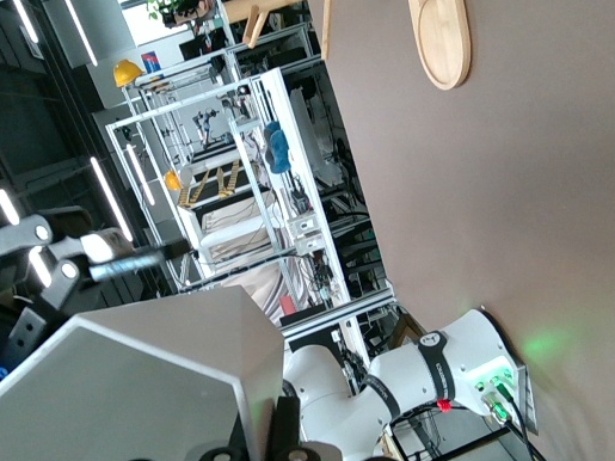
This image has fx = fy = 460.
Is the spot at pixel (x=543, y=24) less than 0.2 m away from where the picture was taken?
No
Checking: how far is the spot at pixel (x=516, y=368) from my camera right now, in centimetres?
81.3 cm
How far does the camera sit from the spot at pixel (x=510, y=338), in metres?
0.825 m
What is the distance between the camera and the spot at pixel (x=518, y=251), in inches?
27.3 in
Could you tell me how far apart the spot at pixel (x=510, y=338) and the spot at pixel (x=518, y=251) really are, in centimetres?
21.5 cm
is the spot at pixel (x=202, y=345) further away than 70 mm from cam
Yes
